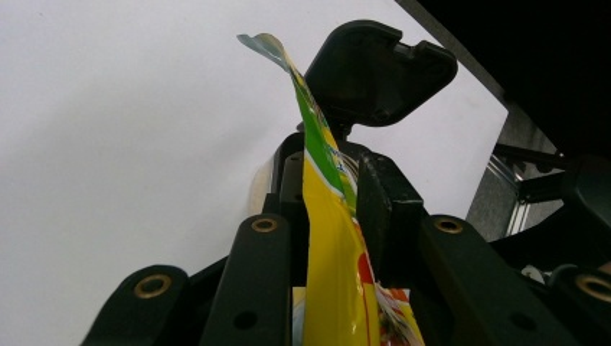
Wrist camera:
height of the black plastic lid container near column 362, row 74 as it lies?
15.9 cm
